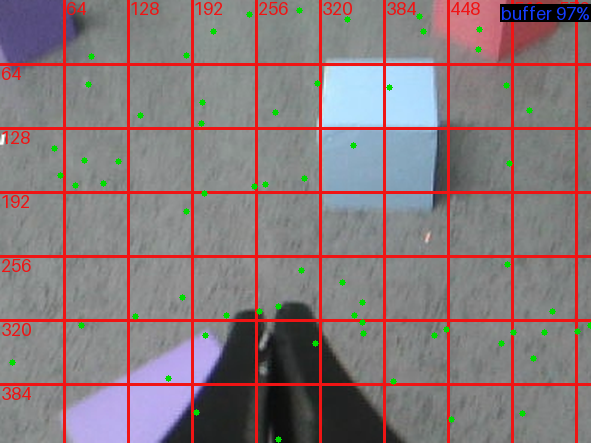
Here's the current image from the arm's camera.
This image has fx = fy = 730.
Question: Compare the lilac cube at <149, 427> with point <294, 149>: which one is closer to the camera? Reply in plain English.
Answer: Of the lilac cube at <149, 427> and point <294, 149>, the camera is closer to the lilac cube at <149, 427>.

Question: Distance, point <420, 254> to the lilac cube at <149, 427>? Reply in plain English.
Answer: Measured point to point, point <420, 254> and the lilac cube at <149, 427> are 17.8 centimetres apart.

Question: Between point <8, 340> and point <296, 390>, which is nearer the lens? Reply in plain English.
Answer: Point <296, 390> and point <8, 340> differ in depth, and the closer of them is point <296, 390>.

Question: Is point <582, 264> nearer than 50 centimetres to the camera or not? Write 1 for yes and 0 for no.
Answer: 1

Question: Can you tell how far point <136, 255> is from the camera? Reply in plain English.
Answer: From where the picture was taken, point <136, 255> is about 39.7 centimetres away.

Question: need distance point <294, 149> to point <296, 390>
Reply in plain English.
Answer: Point <294, 149> and point <296, 390> are 36.5 centimetres apart.

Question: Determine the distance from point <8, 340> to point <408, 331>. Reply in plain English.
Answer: distance from point <8, 340> to point <408, 331> is roughly 19.4 centimetres

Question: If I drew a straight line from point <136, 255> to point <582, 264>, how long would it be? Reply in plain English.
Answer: The direct distance between point <136, 255> and point <582, 264> works out to 22.9 centimetres.

